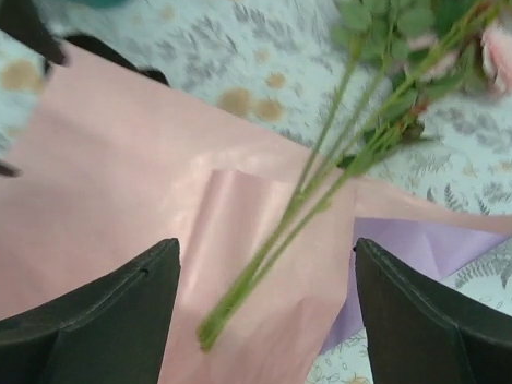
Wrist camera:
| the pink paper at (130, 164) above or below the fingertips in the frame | above |
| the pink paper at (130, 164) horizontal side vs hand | left |
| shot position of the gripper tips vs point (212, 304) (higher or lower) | higher |
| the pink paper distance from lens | 0.471 m |
